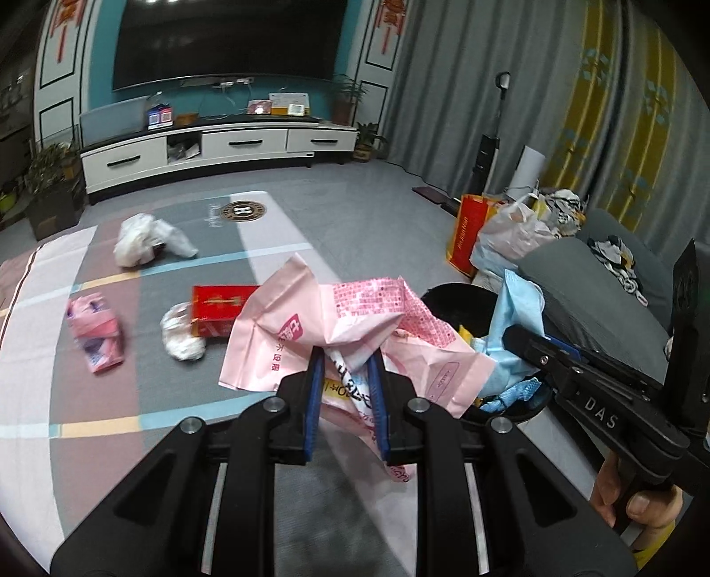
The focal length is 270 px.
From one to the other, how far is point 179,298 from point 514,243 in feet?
3.260

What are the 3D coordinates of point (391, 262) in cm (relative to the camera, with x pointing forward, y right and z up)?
(115.4, 19.9, 10.2)

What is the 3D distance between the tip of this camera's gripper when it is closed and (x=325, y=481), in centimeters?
12.0

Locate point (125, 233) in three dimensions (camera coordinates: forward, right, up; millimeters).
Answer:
(263, -281, 68)

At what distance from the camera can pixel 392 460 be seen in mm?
63

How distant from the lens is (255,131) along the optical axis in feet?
4.990

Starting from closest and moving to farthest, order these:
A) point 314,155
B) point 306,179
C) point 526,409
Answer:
point 526,409 < point 306,179 < point 314,155

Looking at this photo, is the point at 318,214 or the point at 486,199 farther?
the point at 318,214

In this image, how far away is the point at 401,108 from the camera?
215.1 centimetres

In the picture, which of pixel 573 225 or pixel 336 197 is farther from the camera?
pixel 336 197

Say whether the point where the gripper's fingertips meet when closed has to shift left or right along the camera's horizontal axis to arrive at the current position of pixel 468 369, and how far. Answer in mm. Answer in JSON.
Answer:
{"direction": "right", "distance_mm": 62}

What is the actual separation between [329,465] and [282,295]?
15.0cm

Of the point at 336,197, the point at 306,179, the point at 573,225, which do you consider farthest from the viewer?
the point at 306,179

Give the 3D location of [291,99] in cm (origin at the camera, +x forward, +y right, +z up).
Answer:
(171.5, -40.4, 142.9)

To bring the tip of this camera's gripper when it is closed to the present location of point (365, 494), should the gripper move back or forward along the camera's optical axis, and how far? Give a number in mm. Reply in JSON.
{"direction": "forward", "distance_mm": 33}

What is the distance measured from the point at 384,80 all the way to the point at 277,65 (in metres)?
1.060

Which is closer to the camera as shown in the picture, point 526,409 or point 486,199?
point 526,409

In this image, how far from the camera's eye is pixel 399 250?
1.245 metres

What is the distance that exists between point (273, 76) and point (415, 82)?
50.16 inches

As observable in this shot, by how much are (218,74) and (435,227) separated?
1774 millimetres

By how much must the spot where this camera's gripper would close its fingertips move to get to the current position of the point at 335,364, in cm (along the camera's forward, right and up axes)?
(-2.1, -0.4, 0.3)

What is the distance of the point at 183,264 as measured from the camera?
314 millimetres

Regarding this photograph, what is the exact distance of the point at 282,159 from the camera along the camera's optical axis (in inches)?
71.22

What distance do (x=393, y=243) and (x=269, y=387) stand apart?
1218 mm

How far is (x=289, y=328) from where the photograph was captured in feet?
0.375

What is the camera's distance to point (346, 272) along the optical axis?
41.13 inches

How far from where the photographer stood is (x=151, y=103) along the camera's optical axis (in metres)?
1.068
